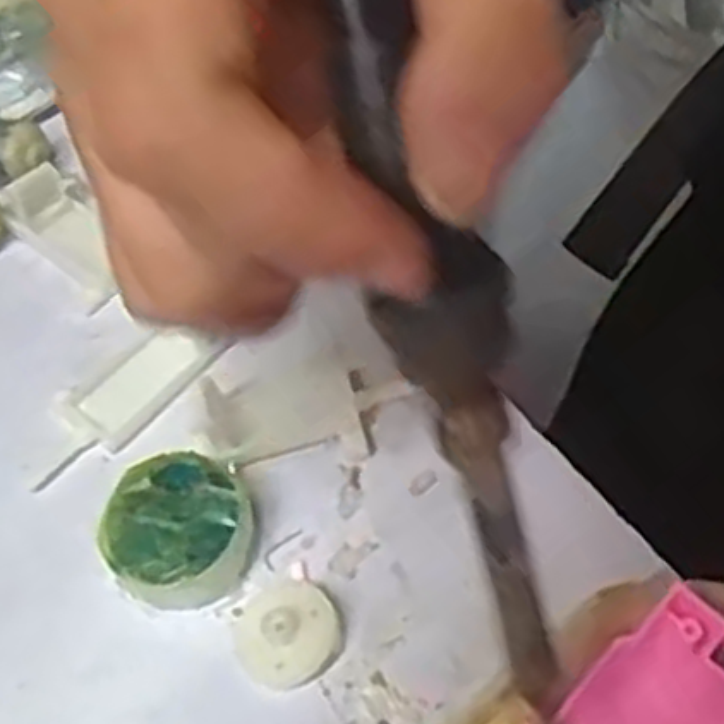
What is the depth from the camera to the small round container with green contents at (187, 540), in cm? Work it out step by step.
Edge pixels: (97, 530), (258, 530)
True size across the view ≈ 3.8 cm
Size in pixels = 258 - 97 = 161 px
Focal length ≈ 1130 px
Depth = focal length * true size / size in pixels = 1130 * 3.8 / 161 = 26.7 cm
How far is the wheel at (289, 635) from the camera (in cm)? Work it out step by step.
Edge pixels: (289, 577), (288, 691)
True size across the view ≈ 2.6 cm
Size in pixels = sqrt((289 - 288)^2 + (691 - 577)^2) = 114 px
Depth = focal length * true size / size in pixels = 1130 * 2.6 / 114 = 25.8 cm
